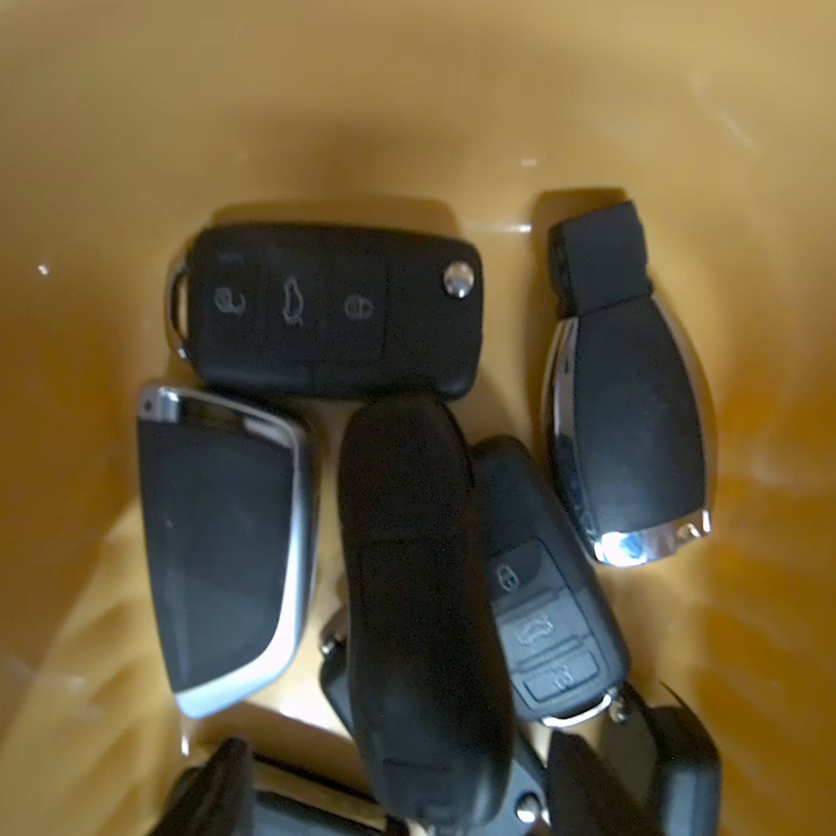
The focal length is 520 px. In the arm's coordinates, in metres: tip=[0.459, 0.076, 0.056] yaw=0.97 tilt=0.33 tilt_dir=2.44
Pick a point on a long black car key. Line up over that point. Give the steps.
Long black car key: at (423, 598)
Where the gripper would land: (392, 760)
Gap right in the picture ≈ 0.007 m
Gap up in the picture ≈ 0.028 m
Picture right, in the arm's axes = (cos(yaw), sin(yaw)) = (cos(0.97), sin(0.97)) = (0.565, 0.825)
Picture up, in the arm's axes = (-sin(yaw), cos(yaw)) = (-0.825, 0.565)
Move = gap right · picture right + gap up · picture up = 0.007 · (0.565, 0.825) + 0.028 · (-0.825, 0.565) = (-0.019, 0.022) m
Goal = tip + move = (0.459, 0.076) + (-0.019, 0.022) = (0.440, 0.098) m
Length of the move = √((-0.019)² + 0.022²) = 0.029 m
Lined up before the move (within 0.02 m)? 0.029 ≥ 0.02, so no
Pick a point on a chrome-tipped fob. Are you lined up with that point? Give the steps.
Chrome-tipped fob: at (627, 414)
Where the gripper would land: (392, 760)
Gap right in the picture ≈ 0.054 m
Gap up in the picture ≈ 0.058 m
Picture right, in the arm's axes = (cos(yaw), sin(yaw)) = (cos(0.97), sin(0.97)) = (0.565, 0.825)
Picture up, in the arm's axes = (-sin(yaw), cos(yaw)) = (-0.825, 0.565)
Move = gap right · picture right + gap up · picture up = 0.054 · (0.565, 0.825) + 0.058 · (-0.825, 0.565) = (-0.017, 0.077) m
Goal = tip + move = (0.459, 0.076) + (-0.017, 0.077) = (0.442, 0.153) m
Length of the move = √((-0.017)² + 0.077²) = 0.079 m
Lined up (within 0.02 m)? 0.079 ≥ 0.02, so no
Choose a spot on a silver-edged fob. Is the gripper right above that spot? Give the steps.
Silver-edged fob: at (224, 551)
Where the gripper would land: (392, 760)
Gap right in the picture ≈ -0.037 m
Gap up in the picture ≈ 0.029 m
Picture right, in the arm's axes = (cos(yaw), sin(yaw)) = (cos(0.97), sin(0.97)) = (0.565, 0.825)
Picture up, in the arm's axes = (-sin(yaw), cos(yaw)) = (-0.825, 0.565)
Move = gap right · picture right + gap up · picture up = -0.037 · (0.565, 0.825) + 0.029 · (-0.825, 0.565) = (-0.045, -0.014) m
Goal = tip + move = (0.459, 0.076) + (-0.045, -0.014) = (0.414, 0.062) m
Length of the move = √((-0.045)² + (-0.014)²) = 0.047 m
Lined up (within 0.02 m)? 0.047 ≥ 0.02, so no
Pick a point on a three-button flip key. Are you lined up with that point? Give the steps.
Three-button flip key: at (329, 308)
Where the gripper would land: (392, 760)
Gap right in the picture ≈ -0.012 m
Gap up in the picture ≈ 0.079 m
Picture right, in the arm's axes = (cos(yaw), sin(yaw)) = (cos(0.97), sin(0.97)) = (0.565, 0.825)
Picture up, in the arm's axes = (-sin(yaw), cos(yaw)) = (-0.825, 0.565)
Move = gap right · picture right + gap up · picture up = -0.012 · (0.565, 0.825) + 0.079 · (-0.825, 0.565) = (-0.072, 0.035) m
Goal = tip + move = (0.459, 0.076) + (-0.072, 0.035) = (0.387, 0.111) m
Length of the move = √((-0.072)² + 0.035²) = 0.080 m
Lined up (within 0.02 m)? 0.080 ≥ 0.02, so no
